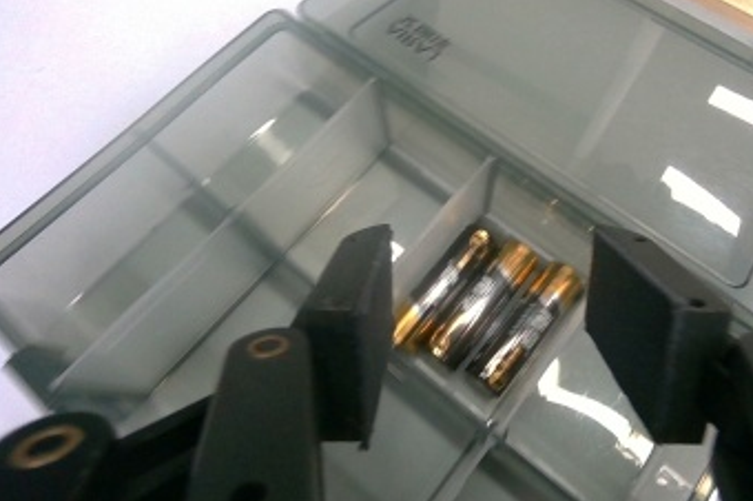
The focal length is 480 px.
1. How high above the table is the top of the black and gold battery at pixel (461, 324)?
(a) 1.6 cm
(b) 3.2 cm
(a)
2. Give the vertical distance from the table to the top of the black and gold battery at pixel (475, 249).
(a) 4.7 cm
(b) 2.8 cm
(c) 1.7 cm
(c)
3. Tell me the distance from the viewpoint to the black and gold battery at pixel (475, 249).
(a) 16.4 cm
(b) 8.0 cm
(a)
